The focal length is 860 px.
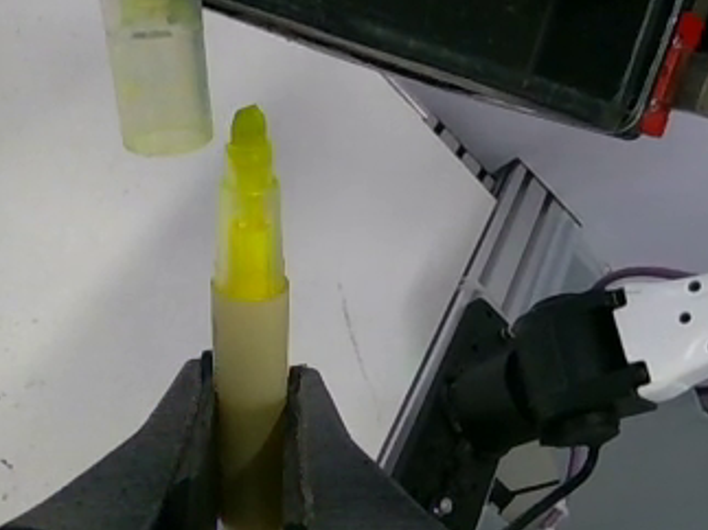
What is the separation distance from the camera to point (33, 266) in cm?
45.4

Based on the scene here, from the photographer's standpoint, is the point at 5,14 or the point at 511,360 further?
the point at 511,360

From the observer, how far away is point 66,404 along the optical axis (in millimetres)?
434

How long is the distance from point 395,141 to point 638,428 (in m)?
0.333

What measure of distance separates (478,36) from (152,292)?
39.7cm

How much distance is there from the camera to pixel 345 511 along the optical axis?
0.279 feet

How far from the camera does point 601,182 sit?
802 mm

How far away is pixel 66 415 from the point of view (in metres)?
0.432

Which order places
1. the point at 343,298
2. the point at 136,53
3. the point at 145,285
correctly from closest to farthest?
the point at 136,53
the point at 145,285
the point at 343,298

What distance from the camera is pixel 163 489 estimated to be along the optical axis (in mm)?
90

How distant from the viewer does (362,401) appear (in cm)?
57.1

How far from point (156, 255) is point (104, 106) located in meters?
0.102

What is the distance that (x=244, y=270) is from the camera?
0.116 metres

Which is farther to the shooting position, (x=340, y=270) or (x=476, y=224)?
(x=476, y=224)

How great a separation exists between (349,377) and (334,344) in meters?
0.024

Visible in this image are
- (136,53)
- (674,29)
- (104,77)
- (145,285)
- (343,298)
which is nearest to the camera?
(136,53)

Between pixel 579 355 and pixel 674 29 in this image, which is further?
pixel 579 355

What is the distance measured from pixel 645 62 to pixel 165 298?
40.2 cm

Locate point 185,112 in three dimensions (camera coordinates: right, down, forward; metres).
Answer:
(-0.021, -0.019, 0.108)

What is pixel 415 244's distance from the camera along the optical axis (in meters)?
0.675

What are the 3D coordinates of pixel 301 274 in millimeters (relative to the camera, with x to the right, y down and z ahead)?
(-36, 7, 581)

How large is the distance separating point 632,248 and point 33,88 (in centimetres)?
57.1

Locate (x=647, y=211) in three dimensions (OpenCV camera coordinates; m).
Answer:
(0.268, -0.049, 0.804)
